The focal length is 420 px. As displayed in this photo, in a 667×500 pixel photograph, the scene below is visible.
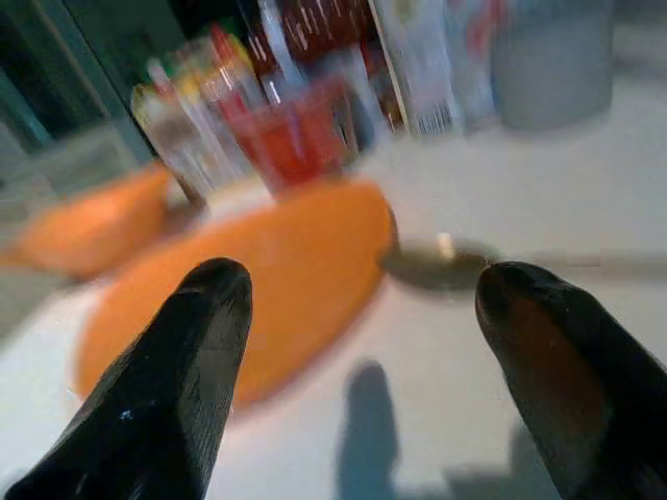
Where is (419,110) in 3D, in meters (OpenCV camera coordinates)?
(0.081, -0.127, 0.397)

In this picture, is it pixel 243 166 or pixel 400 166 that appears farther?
pixel 243 166

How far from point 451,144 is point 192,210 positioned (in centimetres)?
30.0

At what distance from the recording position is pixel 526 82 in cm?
30.4

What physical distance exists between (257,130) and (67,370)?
235 mm

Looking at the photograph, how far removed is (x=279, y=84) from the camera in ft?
1.519

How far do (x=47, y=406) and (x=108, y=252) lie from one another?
0.176m

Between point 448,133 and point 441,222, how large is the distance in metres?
0.165

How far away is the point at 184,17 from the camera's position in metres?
0.569

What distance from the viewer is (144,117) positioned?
0.479 metres

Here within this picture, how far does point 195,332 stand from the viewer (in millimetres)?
69

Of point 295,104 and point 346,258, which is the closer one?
point 346,258

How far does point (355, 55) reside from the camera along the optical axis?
1.377 ft

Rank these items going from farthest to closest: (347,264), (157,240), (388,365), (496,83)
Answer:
(157,240) > (496,83) > (347,264) > (388,365)

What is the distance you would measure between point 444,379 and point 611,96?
27.2 cm

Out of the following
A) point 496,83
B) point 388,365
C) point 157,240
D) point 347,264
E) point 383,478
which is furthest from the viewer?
point 157,240

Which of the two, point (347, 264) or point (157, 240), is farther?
point (157, 240)

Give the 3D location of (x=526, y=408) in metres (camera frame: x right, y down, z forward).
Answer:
(0.039, 0.033, 0.086)

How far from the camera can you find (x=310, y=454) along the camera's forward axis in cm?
15.9

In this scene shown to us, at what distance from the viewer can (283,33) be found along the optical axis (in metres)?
0.429

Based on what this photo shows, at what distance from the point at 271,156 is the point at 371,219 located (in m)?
0.154

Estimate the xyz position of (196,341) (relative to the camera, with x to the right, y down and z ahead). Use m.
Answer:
(-0.022, 0.015, 0.068)

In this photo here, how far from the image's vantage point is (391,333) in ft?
0.650
